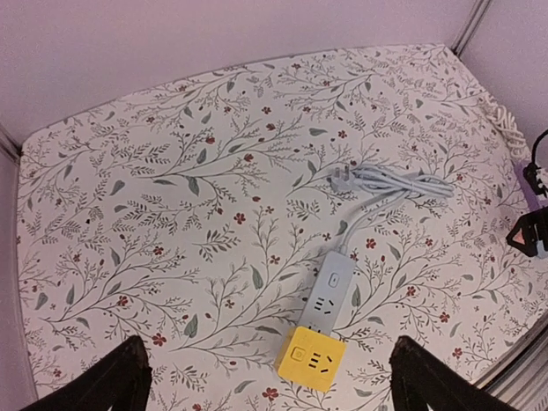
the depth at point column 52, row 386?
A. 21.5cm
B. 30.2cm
B
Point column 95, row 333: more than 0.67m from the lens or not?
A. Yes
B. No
B
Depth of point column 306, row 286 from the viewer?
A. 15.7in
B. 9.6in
A
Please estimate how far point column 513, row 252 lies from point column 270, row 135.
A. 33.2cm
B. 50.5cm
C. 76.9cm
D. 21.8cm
B
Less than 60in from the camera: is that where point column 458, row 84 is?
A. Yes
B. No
A
